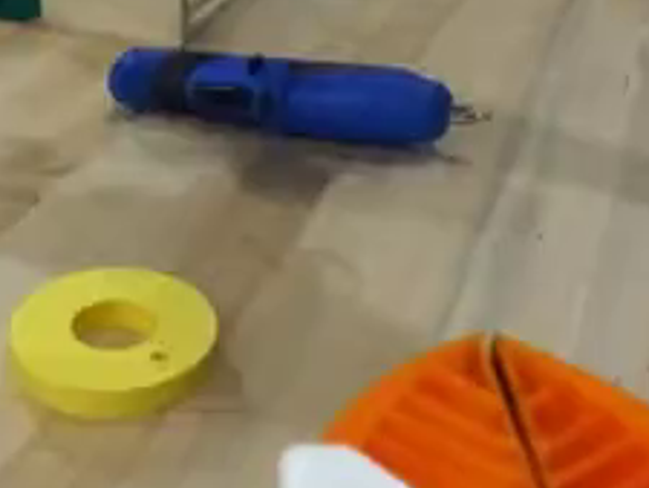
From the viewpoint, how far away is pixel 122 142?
62.7 centimetres

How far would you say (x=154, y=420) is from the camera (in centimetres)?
41.9

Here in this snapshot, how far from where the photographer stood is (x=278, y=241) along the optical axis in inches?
21.38

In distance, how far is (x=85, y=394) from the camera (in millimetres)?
412

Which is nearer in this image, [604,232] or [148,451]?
[148,451]

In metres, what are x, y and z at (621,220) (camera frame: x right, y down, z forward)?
(0.158, -0.012, 0.583)

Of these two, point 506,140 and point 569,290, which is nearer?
point 569,290

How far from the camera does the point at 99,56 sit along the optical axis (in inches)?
28.99

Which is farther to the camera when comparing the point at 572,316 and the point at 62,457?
the point at 572,316

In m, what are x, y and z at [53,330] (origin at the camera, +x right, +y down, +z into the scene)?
(-0.116, 0.037, 0.438)

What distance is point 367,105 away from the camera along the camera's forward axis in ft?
2.02

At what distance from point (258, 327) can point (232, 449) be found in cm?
8.1

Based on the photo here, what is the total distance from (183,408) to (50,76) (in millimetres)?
353

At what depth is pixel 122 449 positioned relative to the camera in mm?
405

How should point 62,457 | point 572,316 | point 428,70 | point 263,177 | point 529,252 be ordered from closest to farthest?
point 62,457 → point 572,316 → point 529,252 → point 263,177 → point 428,70

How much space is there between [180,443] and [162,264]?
130 mm

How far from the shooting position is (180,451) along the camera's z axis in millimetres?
406

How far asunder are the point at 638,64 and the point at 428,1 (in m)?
0.18

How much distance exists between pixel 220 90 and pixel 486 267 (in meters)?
0.20

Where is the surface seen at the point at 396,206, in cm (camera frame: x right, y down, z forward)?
(3.9, -2.0, 58.3)

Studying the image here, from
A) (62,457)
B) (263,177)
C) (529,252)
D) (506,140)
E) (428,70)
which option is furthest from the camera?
(428,70)

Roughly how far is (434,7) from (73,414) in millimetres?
544

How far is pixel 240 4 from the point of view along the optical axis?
836mm
